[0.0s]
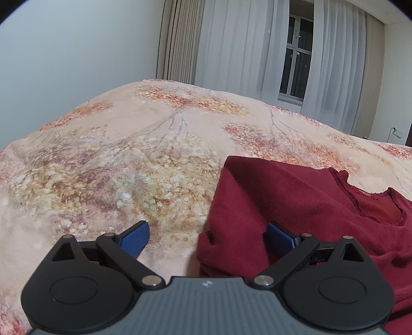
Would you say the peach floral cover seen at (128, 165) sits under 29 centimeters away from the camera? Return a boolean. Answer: True
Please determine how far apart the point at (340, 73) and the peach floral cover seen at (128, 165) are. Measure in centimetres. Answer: ~295.5 centimeters.
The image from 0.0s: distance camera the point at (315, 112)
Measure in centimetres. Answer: ~224.5 centimeters.
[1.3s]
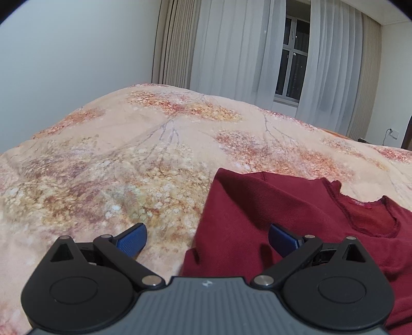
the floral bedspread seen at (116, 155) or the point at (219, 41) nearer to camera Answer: The floral bedspread seen at (116, 155).
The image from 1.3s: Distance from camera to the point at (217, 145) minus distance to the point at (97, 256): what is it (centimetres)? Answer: ~23.9 centimeters.
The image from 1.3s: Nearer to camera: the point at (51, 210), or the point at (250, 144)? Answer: The point at (51, 210).
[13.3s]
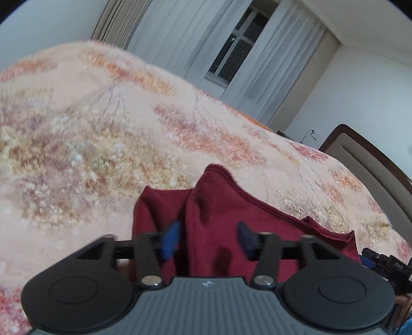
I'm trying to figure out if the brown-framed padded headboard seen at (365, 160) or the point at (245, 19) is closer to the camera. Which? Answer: The brown-framed padded headboard seen at (365, 160).
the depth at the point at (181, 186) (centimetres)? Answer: ~25.2 centimeters.
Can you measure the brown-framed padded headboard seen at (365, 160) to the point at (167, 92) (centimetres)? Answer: ~197.9 centimeters.
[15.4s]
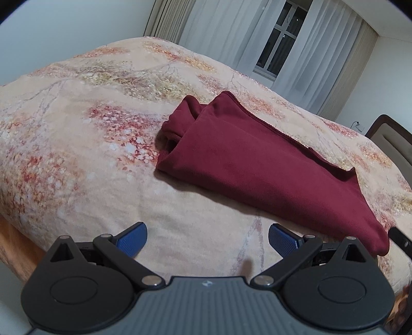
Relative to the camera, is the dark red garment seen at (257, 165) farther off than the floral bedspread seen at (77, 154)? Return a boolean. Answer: True
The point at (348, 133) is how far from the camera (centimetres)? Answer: ~85.5 centimeters.
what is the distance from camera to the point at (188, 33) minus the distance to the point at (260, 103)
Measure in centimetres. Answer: ~153.8 centimeters.
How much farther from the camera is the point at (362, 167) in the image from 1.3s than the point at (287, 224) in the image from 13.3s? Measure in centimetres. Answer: 8.4 centimeters.
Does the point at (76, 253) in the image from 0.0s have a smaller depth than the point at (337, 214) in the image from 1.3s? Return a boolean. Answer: True
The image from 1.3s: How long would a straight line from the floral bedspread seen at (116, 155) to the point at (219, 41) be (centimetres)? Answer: ~255.1 centimeters.
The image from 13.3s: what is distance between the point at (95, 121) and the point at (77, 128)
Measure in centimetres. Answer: ~3.6 centimeters.
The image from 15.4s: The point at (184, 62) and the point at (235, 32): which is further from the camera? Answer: The point at (235, 32).
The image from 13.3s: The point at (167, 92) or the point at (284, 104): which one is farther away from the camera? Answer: The point at (284, 104).
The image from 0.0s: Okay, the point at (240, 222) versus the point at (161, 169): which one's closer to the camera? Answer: The point at (240, 222).
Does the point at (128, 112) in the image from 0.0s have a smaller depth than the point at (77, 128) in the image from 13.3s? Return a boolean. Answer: False
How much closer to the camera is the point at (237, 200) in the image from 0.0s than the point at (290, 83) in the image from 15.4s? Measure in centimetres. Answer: 226.7 centimeters.
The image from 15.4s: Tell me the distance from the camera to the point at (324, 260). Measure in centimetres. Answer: ~8.3 centimeters.
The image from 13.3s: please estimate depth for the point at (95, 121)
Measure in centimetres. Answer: ~21.7 centimeters.
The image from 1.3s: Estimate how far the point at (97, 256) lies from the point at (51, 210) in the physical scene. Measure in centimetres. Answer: ~10.4 centimeters.
